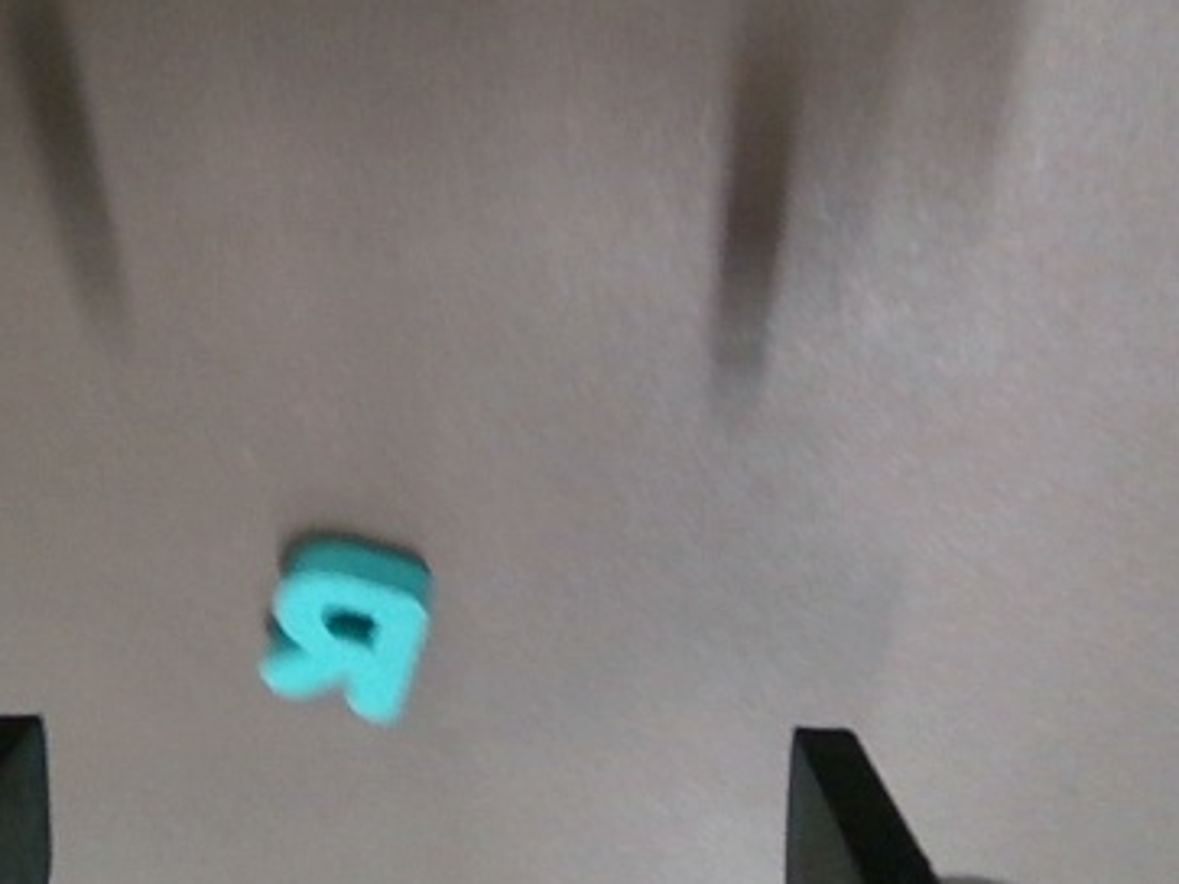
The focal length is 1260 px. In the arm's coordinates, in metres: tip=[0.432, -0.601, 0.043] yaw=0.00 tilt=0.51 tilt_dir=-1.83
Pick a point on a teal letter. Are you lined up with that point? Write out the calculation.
Teal letter: at (349, 599)
Where the gripper would land: (482, 518)
Gap right in the picture ≈ -0.022 m
Gap up in the picture ≈ -0.016 m
Picture right, in the arm's axes = (cos(yaw), sin(yaw)) = (cos(0.00), sin(0.00)) = (1.000, 0.000)
Picture up, in the arm's axes = (-sin(yaw), cos(yaw)) = (0.000, 1.000)
Move = gap right × picture right + gap up × picture up = -0.022 × (1.000, 0.000) + (-0.016) × (0.000, 1.000) = (-0.022, -0.016) m
Goal = tip + move = (0.432, -0.601) + (-0.022, -0.016) = (0.410, -0.617) m
Length of the move = √((-0.022)² + (-0.016)²) = 0.027 m
Lined up (within 0.02 m)? 0.027 ≥ 0.02, so no
